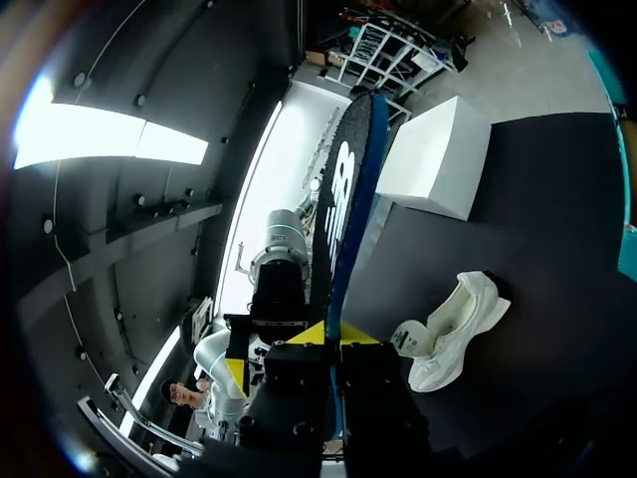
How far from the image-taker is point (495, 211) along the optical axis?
362 millimetres

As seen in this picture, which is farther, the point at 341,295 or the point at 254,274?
the point at 254,274

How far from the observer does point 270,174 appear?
440.5 cm

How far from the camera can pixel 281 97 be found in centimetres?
389.0

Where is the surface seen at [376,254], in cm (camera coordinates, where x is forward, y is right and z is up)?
(91.1, 18.9, -4.1)

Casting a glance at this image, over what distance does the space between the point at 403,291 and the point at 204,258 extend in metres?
5.409

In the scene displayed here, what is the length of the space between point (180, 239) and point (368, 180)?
4.813m

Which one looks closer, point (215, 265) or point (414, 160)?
point (414, 160)

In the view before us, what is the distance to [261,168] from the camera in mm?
4371

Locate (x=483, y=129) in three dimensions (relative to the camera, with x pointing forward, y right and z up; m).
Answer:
(0.388, 0.399, 0.307)

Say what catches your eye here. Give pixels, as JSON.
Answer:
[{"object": "insole", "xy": [344, 200]}]

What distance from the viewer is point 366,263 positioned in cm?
97.9

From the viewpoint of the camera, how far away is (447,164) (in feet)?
1.295

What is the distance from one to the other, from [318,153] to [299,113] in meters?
1.399

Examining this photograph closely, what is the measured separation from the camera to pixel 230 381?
440 millimetres

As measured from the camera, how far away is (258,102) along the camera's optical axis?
3.822 m

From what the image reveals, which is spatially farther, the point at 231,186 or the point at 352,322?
the point at 231,186

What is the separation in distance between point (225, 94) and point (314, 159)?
2.330 meters
